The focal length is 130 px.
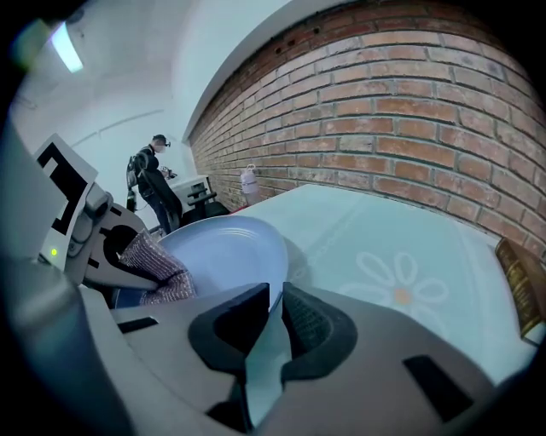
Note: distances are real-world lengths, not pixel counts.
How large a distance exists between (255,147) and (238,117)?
0.886ft

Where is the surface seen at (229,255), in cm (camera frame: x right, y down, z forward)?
(-7.5, 5.9, 19.5)

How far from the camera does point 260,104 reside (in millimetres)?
533

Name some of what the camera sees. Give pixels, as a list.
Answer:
- person (149,180)
- scrubber (153,265)

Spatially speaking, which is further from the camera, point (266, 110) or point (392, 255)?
point (266, 110)

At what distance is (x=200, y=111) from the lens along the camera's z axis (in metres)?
0.937

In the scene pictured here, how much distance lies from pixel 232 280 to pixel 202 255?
87 mm

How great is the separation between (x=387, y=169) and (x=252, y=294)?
461 mm

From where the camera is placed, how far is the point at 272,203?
38.7 cm

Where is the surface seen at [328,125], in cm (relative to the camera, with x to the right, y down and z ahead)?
(18.4, -32.8, 37.6)

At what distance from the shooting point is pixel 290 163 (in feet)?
1.866

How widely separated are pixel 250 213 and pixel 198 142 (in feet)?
6.148

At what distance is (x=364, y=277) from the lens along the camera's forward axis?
0.445ft

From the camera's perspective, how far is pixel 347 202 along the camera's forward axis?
1.092ft

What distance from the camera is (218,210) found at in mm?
1258

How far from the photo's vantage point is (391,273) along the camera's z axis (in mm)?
128

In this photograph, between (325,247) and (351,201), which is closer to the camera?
(325,247)

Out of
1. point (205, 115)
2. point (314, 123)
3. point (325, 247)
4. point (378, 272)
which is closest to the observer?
point (378, 272)
